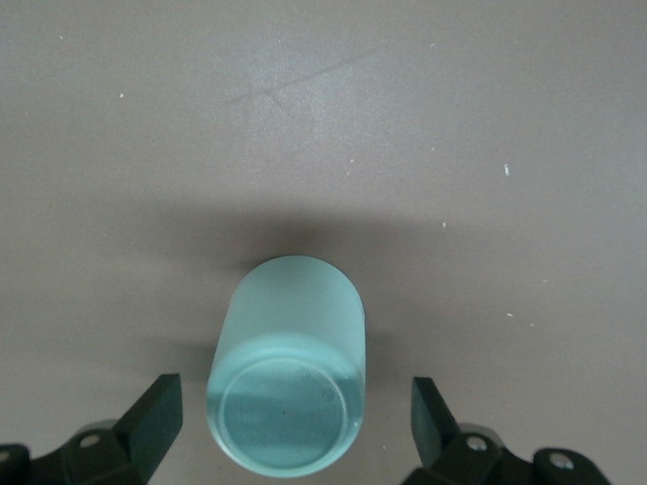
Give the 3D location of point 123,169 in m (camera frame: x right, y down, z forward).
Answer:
(-0.103, -0.038, 0.199)

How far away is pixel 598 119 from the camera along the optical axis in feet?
0.649

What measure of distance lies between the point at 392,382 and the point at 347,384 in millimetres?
100

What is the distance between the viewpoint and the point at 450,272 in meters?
0.211

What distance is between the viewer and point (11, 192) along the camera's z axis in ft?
0.656

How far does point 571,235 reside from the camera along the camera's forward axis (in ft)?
0.684

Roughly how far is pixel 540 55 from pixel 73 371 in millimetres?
300

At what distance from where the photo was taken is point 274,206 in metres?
0.203

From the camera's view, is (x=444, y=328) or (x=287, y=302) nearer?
(x=287, y=302)

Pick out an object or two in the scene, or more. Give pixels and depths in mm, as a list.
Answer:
- sage green cup (288, 375): 129 mm

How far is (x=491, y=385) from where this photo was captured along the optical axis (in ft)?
0.732

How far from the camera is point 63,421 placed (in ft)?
0.733

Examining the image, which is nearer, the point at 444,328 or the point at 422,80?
the point at 422,80

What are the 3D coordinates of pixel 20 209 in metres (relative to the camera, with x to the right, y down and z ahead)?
(-0.159, -0.018, 0.202)

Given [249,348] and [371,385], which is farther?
[371,385]

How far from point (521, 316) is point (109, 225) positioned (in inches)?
8.96

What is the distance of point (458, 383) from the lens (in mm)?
223

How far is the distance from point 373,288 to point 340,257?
0.025 metres
